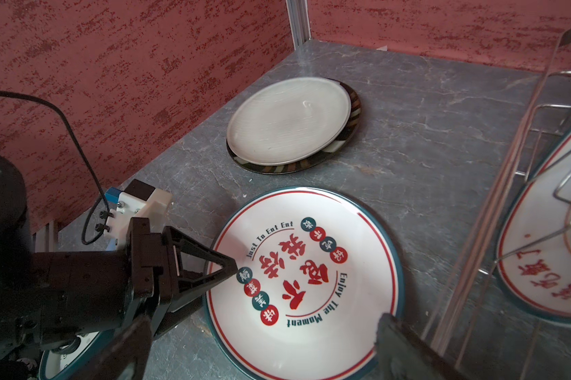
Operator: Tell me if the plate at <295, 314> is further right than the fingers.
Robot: yes
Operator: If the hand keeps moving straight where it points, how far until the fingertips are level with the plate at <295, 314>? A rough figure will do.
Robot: Close to 96 millimeters.
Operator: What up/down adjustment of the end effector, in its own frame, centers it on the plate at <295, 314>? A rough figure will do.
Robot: It's 114 millimeters down in the gripper's frame.
